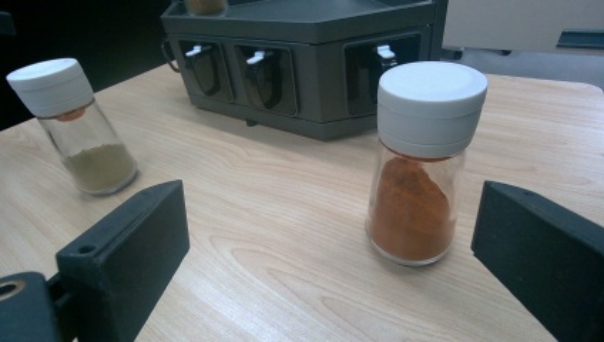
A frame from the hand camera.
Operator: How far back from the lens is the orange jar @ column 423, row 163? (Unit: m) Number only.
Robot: 0.173
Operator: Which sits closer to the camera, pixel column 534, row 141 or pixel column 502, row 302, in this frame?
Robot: pixel column 502, row 302
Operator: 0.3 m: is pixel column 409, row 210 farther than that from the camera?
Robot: Nope
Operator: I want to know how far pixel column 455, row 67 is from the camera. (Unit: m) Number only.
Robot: 0.174
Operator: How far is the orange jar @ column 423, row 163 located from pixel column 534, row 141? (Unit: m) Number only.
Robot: 0.233
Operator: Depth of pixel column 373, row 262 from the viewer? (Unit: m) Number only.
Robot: 0.229
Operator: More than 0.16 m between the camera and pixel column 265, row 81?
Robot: Yep
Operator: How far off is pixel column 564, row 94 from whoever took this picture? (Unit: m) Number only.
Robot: 0.395
